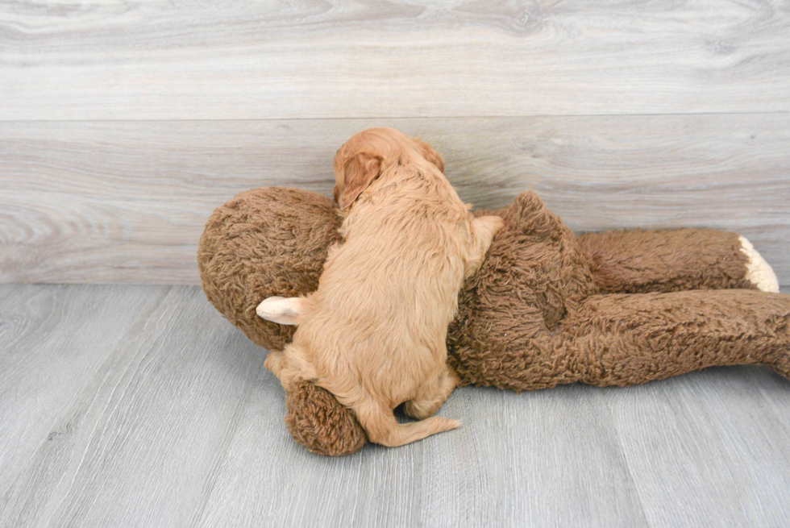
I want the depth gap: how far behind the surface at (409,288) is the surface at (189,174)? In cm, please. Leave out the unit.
17.2

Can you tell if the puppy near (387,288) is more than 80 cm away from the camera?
No

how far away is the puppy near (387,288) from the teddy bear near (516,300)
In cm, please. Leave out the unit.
12.9

